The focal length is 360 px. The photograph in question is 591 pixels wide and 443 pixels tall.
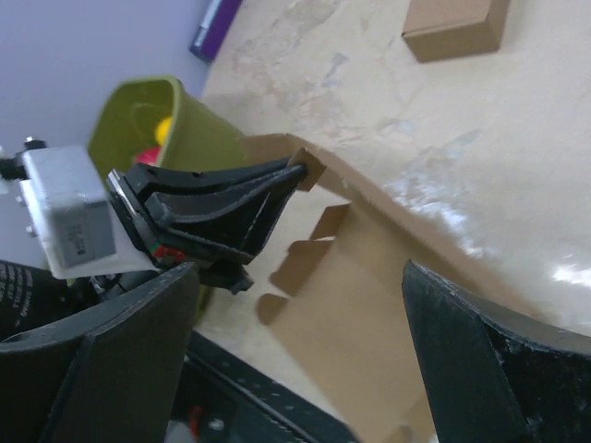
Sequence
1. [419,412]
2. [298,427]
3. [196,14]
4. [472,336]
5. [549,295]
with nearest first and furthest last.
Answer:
[472,336]
[549,295]
[419,412]
[298,427]
[196,14]

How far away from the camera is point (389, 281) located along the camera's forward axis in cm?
39.0

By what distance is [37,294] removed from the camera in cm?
19.8

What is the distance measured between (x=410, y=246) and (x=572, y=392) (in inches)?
12.91

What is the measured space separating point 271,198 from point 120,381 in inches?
7.34

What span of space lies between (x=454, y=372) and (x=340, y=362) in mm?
327

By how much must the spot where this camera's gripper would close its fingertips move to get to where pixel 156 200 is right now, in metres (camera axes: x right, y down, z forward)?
(-0.079, -0.032, 0.051)

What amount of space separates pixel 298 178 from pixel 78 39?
1.951ft

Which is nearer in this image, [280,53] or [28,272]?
[28,272]

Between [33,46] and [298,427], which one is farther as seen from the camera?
[33,46]

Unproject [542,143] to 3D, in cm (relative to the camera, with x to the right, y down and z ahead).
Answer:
(22.4, -7.8, 33.6)

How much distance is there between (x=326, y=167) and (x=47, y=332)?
22.4 cm

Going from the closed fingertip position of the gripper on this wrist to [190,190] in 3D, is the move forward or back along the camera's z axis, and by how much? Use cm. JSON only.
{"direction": "forward", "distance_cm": 7.7}

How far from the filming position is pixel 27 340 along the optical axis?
7.3 cm

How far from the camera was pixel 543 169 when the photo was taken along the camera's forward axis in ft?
1.084

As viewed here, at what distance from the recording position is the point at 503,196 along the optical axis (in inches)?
13.62

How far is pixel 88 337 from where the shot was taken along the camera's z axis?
0.074m

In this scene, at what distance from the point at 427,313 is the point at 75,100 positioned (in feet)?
2.377

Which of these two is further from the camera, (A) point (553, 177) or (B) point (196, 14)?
(B) point (196, 14)

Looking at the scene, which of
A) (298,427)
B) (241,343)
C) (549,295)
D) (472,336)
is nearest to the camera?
(472,336)

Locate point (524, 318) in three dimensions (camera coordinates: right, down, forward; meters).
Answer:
(0.055, 0.023, 0.089)

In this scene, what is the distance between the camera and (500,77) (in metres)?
0.376

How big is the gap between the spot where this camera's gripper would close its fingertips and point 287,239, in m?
0.356

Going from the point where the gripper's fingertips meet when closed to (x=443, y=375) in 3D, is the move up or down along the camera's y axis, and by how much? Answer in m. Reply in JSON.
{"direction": "down", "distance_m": 0.026}

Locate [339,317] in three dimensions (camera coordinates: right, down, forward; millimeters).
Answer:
(42, 103, 416)

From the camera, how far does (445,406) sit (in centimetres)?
10.5

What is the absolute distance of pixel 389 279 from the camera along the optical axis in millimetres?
391
